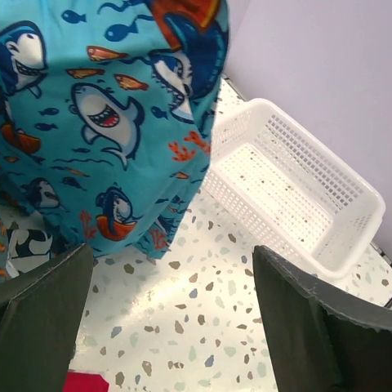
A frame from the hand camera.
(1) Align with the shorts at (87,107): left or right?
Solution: I'd say left.
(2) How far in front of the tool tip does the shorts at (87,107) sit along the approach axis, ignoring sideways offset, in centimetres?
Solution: 11.1 centimetres more.
